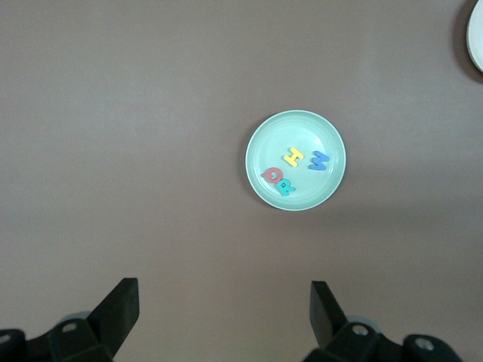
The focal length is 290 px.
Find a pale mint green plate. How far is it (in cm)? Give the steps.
Position in the image: (303, 130)
Edge pixels: (245, 160), (345, 160)
Size in the image = 345 - 245 = 100 px
Real size ≈ 19.8 cm
Distance from the camera = focal length · real size / size in the image = 290 · 19.8 / 100 = 57.4 cm
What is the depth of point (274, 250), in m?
0.631
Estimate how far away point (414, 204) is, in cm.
62.4
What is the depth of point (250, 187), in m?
0.609
